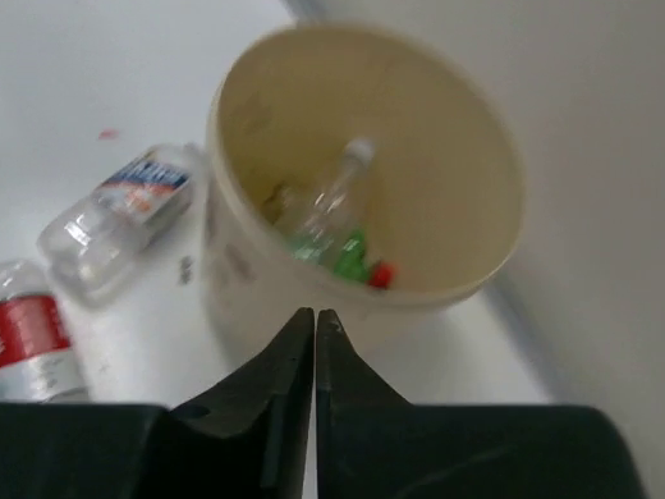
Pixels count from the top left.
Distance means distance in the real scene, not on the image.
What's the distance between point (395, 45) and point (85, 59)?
39.7 cm
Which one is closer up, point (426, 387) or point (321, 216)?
Point (321, 216)
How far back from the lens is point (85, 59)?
59.4 cm
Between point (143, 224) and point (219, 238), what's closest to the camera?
Point (219, 238)
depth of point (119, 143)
55.9 cm
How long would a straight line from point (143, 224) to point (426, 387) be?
33.8 cm
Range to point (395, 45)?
40.7 cm
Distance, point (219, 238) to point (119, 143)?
27.3 cm
